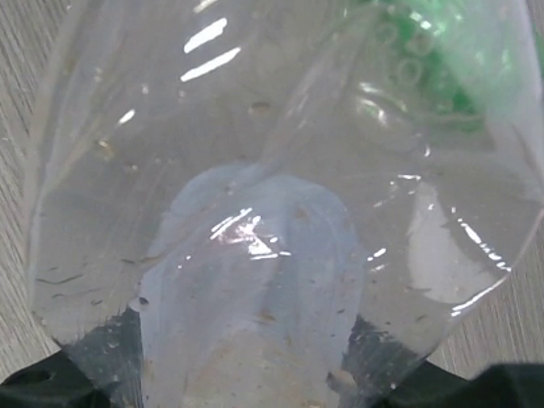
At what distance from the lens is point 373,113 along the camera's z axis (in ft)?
1.015

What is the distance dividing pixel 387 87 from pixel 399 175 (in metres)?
0.054

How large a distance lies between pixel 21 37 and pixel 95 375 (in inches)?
8.30

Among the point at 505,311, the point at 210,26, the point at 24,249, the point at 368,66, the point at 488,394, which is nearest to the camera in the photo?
the point at 488,394

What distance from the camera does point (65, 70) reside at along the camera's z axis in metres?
0.253

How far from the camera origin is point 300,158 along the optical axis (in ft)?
0.964

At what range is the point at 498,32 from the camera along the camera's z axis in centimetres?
33.8

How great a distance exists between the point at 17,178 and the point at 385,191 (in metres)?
0.204

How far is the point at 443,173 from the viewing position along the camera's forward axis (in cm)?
33.5

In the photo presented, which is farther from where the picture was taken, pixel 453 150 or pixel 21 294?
pixel 453 150

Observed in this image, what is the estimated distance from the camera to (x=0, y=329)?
24.2 cm

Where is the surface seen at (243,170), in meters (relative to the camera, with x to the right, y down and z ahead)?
(-0.016, -0.018, 0.279)

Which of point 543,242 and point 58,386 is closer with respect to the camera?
point 58,386

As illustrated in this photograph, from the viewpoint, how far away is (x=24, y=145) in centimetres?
23.9

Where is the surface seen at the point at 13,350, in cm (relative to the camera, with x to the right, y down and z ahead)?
(-12.7, 7.2, 24.6)

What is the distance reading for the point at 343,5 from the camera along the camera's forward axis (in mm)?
299

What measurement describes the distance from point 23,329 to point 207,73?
0.161m

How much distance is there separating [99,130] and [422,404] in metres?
0.244

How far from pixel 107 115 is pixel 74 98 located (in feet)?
0.059

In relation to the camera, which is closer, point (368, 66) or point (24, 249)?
point (24, 249)

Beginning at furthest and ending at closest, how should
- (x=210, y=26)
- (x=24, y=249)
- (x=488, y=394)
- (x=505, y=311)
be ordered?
(x=505, y=311) → (x=210, y=26) → (x=24, y=249) → (x=488, y=394)

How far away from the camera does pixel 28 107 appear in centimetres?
23.8

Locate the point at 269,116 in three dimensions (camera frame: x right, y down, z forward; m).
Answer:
(-0.002, -0.048, 0.286)
